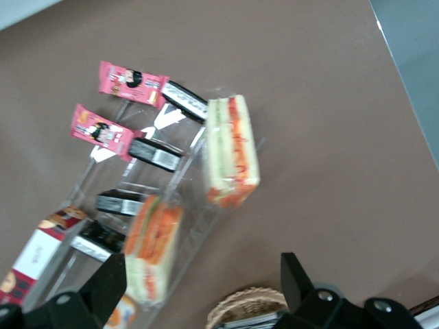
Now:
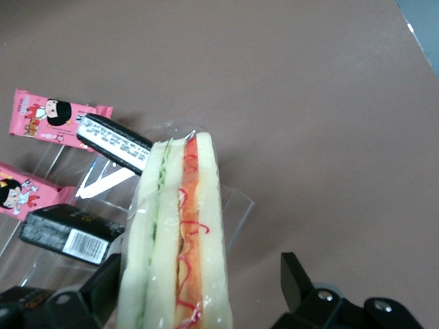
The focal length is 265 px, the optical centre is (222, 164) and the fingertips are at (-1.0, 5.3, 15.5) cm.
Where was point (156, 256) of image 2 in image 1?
[224, 149]
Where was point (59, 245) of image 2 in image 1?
[150, 158]
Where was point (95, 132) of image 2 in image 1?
[173, 92]
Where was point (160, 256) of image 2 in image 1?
[225, 149]
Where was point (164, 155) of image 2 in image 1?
[218, 106]
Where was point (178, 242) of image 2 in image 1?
[232, 144]
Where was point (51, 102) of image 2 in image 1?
[129, 71]
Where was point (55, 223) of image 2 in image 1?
[148, 145]
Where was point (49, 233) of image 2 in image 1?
[145, 151]
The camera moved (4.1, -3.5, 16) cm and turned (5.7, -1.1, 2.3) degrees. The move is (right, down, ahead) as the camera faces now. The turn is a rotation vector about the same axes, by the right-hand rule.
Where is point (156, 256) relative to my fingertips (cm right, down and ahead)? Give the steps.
Same point in image 1: (224, 149)
Lens distortion: small
Without the rotation = (224, 149) rotated by (-5.7, 1.1, -2.3) degrees = (229, 175)
Shift in y = 175 - 256 = -81 px
Pixels from centre = 175 - 164 = 11 px
Depth = (focal length * move down - pixels from centre * move ahead) / shift = (265 * (-3.5) - 11 * 16) / (-81) = (-927.5 - 176) / (-81) = -1103.5 / (-81) = 13.6 cm
Right of the camera = (x - centre x) * depth / focal length = (156 - 222) * 13.6 / 265 = -3.4 cm
Down from the camera = (y - centre y) * depth / focal length = (256 - 164) * 13.6 / 265 = 4.7 cm
Offset = (right, down, depth) - fingertips = (-3.4, 4.7, 13.6) - (-1.0, 5.3, 15.5) = (-2.4, -0.6, -1.9) cm
Between the fingers? maybe
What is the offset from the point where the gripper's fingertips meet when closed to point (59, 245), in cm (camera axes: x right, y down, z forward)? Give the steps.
Same point in image 1: (150, 158)
Lens distortion: small
Without the rotation = (150, 158) rotated by (-5.7, 1.1, -2.3) degrees = (156, 187)
Shift in x = 156 - 59 = 97 px
Pixels from centre = 156 - 222 = -66 px
Depth = (focal length * move right - pixels from centre * move ahead) / shift = (265 * 4.1 - (-66) * 16) / 97 = (1086.5 - (-1056)) / 97 = 2142.5 / 97 = 22.1 cm
Right of the camera = (x - centre x) * depth / focal length = (59 - 222) * 22.1 / 265 = -13.6 cm
Down from the camera = (y - centre y) * depth / focal length = (245 - 164) * 22.1 / 265 = 6.8 cm
Offset = (right, down, depth) - fingertips = (-13.6, 6.8, 22.1) - (-1.0, 5.3, 15.5) = (-12.6, 1.5, 6.6) cm
Between the fingers? no
